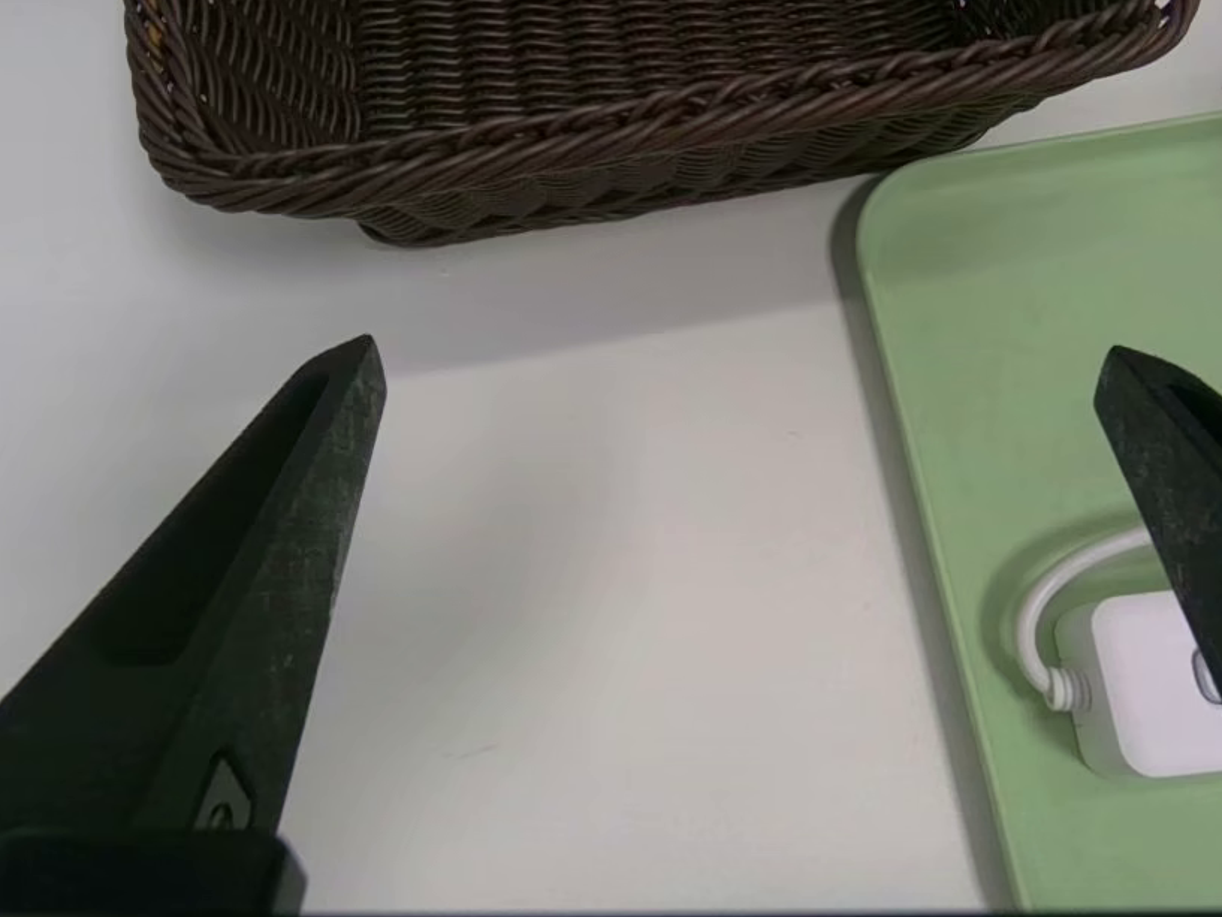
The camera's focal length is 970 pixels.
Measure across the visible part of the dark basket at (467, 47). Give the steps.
Actual size ≈ 28.3 cm
Edges: (129, 50), (1165, 50)
Size in the image = 1165 - 129 = 1036 px
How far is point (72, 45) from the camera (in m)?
0.405
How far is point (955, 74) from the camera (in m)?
0.253
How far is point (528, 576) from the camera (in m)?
0.313
